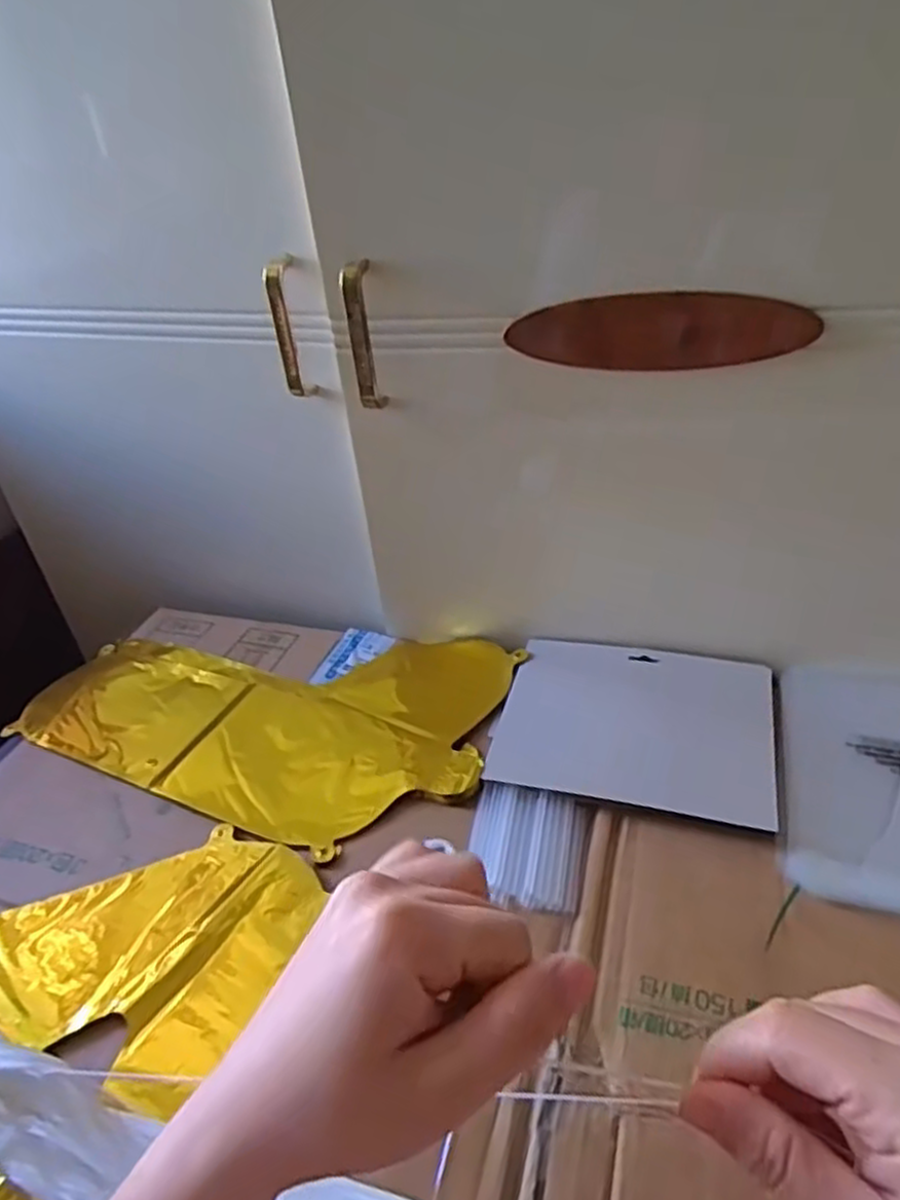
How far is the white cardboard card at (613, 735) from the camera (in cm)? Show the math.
Opposite edges: (491, 731), (777, 784)
Physical span ≈ 21.8 cm
Span in the image = √((777 - 491)² + (784 - 731)²) = 291 px
Focal length ≈ 750 px
Distance = focal length × physical span / span in the image = 750 × 21.8 / 291 = 56.2 cm
